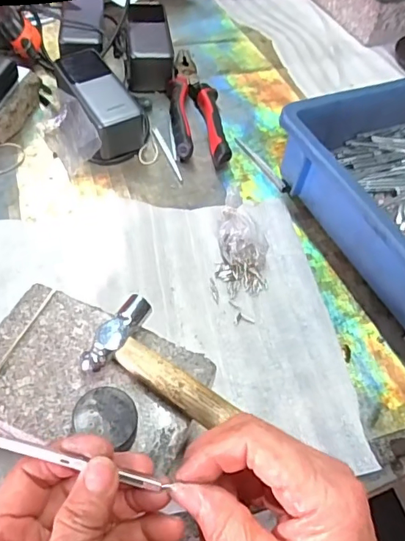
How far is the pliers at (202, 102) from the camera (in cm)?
58.7
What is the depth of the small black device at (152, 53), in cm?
62.9
